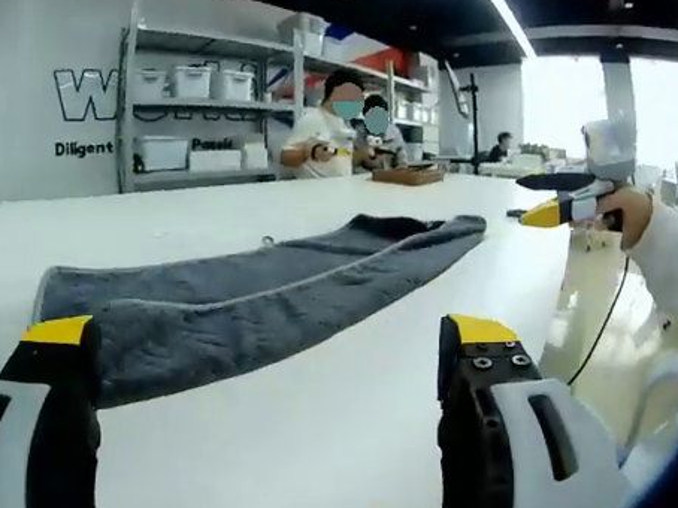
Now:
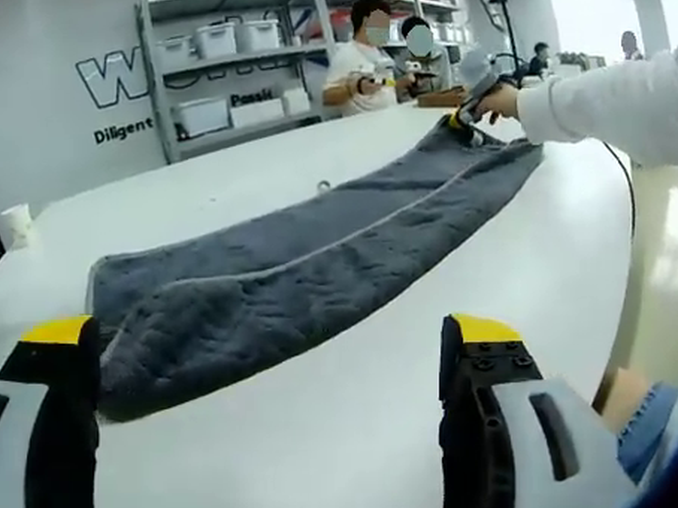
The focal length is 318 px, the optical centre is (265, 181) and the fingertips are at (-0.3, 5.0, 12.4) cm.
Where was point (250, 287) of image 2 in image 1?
[190, 317]
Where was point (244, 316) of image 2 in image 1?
[183, 339]
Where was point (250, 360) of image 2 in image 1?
[187, 377]
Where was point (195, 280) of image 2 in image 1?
[142, 301]
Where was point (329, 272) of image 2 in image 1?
[262, 314]
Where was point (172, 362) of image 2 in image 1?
[115, 368]
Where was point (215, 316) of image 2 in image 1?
[157, 335]
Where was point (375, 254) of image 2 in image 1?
[306, 305]
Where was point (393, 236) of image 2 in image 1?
[324, 292]
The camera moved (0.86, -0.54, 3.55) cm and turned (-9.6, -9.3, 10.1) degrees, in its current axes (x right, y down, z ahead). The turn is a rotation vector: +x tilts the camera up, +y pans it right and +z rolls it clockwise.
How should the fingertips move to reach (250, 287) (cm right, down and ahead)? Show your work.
Same point in image 1: (190, 317)
Lens distortion: too large to triangulate
Estimated depth ≈ 26.4 cm
Right of the camera ≈ -1.3 cm
Down from the camera ≈ 9.2 cm
Offset = (right, down, depth) − fingertips = (-1.3, 9.2, 26.4) − (-0.3, 5.0, 12.4) = (-1.0, 4.2, 14.0) cm
Between the fingers? no
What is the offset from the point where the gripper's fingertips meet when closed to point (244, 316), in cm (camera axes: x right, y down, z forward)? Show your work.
Same point in image 1: (183, 339)
Lens distortion: too large to triangulate
Estimated depth ≈ 23.2 cm
Right of the camera ≈ -1.7 cm
Down from the camera ≈ 10.5 cm
Offset = (right, down, depth) − fingertips = (-1.7, 10.5, 23.2) − (-0.3, 5.0, 12.4) = (-1.4, 5.5, 10.8) cm
Between the fingers? no
